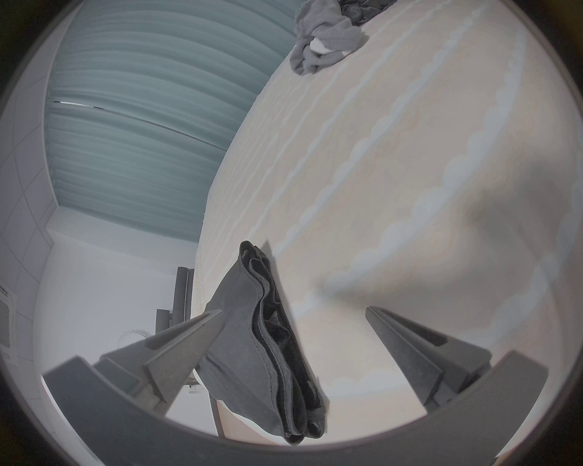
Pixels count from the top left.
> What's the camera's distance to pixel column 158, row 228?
Around 189.5 cm
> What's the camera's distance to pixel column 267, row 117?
Around 41.0 cm
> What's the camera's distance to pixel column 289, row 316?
Around 14.7 cm
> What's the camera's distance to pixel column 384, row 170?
Around 10.4 cm
